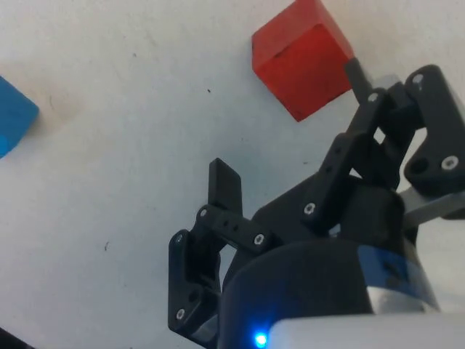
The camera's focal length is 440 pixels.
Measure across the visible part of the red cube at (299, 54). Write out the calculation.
Real size ≈ 6.5 cm
Edges: (275, 17), (330, 100)
Size in pixels = √((330 − 275)² + (100 − 17)²) = 100 px
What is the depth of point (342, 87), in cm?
27.0
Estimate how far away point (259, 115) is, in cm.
34.5
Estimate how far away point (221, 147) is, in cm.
36.8
